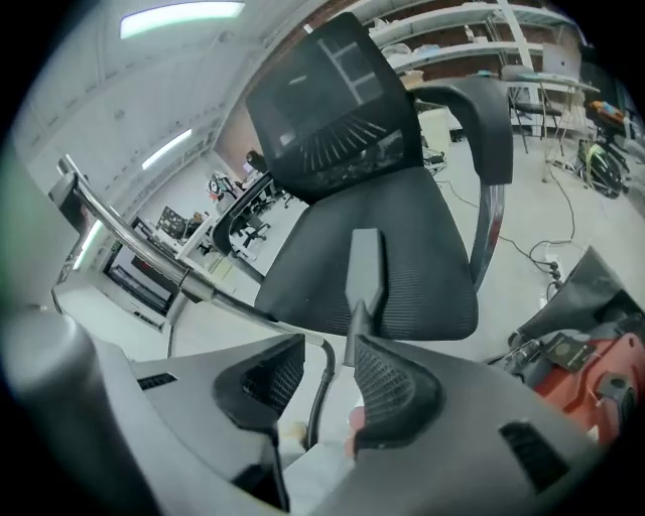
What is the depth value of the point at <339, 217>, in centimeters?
43.2cm or so.
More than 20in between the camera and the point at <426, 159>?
Yes
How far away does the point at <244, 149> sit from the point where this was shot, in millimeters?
3498mm, roughly.
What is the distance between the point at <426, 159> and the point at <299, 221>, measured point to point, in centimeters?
~134.7cm
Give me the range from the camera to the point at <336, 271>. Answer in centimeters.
It's roughly 31.2cm from the lens.
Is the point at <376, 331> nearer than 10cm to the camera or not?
No
